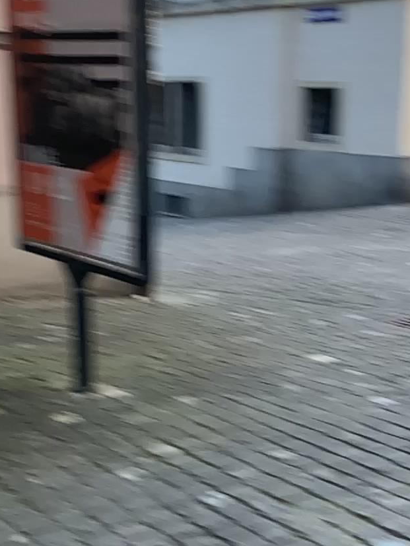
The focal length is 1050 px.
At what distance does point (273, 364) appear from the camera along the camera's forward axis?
15.5ft

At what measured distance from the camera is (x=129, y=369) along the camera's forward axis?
14.7 feet

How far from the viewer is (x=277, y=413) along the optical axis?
13.0 feet

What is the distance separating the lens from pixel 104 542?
2.72 m

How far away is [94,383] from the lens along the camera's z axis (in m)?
4.20
